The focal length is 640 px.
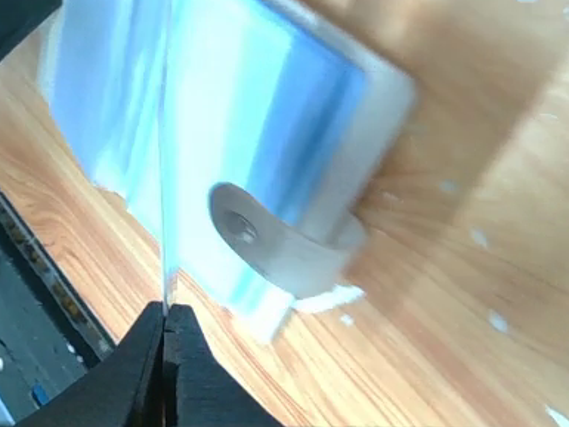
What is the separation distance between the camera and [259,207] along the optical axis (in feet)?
0.568

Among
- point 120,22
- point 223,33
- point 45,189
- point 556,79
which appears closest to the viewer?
point 556,79

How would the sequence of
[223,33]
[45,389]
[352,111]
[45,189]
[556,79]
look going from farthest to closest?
[45,389], [45,189], [223,33], [352,111], [556,79]

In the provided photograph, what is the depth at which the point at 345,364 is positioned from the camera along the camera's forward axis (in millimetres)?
197

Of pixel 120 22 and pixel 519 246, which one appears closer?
pixel 519 246

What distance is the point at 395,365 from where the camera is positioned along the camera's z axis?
0.185m

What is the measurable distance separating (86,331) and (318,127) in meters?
0.206

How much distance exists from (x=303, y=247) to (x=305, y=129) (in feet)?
0.106

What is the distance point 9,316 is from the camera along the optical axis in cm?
36.5

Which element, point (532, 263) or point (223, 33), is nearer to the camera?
point (532, 263)

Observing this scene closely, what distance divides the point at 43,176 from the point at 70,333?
0.089 m

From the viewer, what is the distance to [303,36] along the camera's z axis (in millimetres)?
170

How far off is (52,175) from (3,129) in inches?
1.92

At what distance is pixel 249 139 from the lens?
0.189 metres

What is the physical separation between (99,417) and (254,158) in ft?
0.397

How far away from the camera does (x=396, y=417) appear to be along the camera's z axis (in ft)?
0.620

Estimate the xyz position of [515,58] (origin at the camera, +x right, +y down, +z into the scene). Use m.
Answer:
(0.048, -0.033, 0.145)

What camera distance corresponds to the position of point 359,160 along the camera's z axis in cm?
17.1

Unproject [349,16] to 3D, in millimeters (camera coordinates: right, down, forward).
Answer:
(16, -50, 168)

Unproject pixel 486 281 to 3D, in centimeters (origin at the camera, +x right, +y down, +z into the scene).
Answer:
(4.8, 1.7, 16.1)

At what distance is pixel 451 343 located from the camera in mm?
171

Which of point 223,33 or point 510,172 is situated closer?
point 510,172

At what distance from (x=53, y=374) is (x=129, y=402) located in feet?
0.960
